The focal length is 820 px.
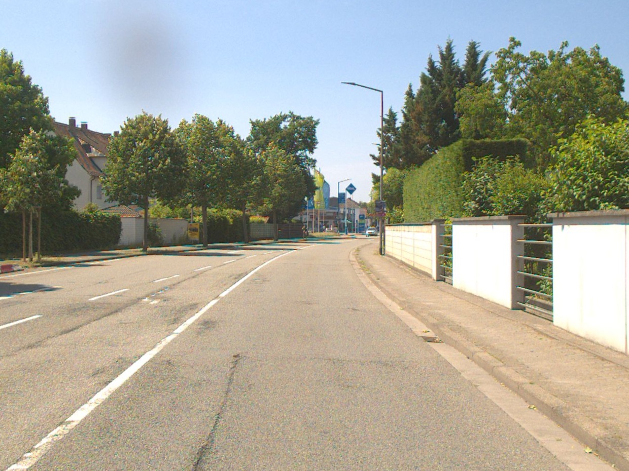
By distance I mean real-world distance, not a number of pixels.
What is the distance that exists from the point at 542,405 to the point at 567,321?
4678 millimetres

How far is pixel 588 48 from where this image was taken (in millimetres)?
54922

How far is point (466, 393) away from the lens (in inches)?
303

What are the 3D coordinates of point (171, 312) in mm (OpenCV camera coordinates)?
(-2560, 1309, 14608)

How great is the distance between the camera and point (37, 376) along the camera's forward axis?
325 inches

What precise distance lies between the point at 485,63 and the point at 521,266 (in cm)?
4871

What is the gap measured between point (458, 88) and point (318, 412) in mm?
58704

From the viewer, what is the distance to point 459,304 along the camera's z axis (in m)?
15.5

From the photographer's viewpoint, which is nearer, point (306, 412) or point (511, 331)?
point (306, 412)

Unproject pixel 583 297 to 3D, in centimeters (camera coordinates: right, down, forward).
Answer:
(358, 79, 1101)

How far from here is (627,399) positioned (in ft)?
23.5

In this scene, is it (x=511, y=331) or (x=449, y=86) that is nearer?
(x=511, y=331)

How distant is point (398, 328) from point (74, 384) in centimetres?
589

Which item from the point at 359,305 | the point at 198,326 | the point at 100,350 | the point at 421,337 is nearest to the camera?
the point at 100,350

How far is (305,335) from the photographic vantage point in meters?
11.7

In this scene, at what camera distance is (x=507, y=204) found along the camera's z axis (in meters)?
15.8

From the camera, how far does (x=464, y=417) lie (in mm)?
6736

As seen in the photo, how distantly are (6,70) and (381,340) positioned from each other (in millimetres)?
34527

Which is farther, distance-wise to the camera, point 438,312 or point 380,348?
point 438,312

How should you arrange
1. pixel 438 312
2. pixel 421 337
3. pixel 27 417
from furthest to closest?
pixel 438 312, pixel 421 337, pixel 27 417

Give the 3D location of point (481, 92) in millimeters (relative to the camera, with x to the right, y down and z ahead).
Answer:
(11210, -9130, 55166)

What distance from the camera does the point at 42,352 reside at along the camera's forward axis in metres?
9.73

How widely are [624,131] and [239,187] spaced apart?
189ft
